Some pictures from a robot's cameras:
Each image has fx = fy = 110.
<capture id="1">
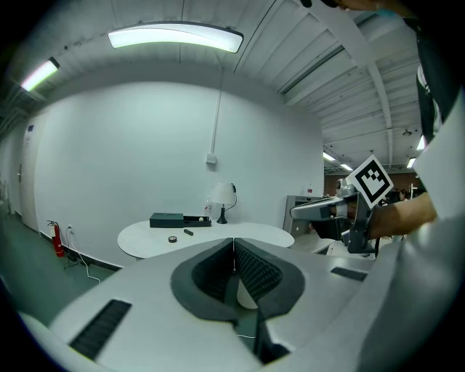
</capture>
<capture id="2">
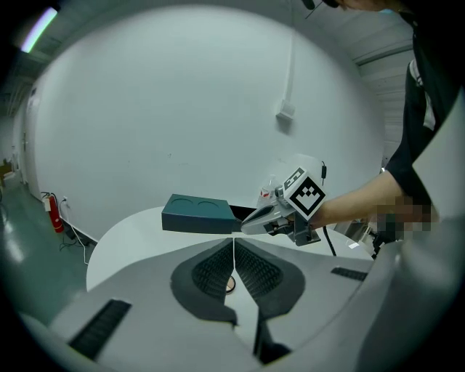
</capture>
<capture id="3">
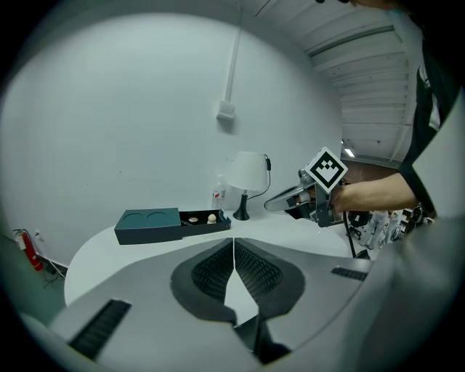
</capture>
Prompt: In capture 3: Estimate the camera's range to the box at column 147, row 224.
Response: 32.1 centimeters

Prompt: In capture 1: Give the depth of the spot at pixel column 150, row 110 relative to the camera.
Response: 81.2 centimeters

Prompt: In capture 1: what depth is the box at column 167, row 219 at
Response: 69.7 centimeters

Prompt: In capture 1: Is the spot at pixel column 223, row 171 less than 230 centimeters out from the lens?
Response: Yep

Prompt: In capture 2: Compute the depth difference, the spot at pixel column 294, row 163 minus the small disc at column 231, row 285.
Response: 27.0 centimeters

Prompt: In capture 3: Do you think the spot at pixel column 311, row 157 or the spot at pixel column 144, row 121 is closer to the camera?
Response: The spot at pixel column 144, row 121

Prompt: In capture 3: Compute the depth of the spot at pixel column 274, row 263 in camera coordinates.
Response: 6.1 centimeters

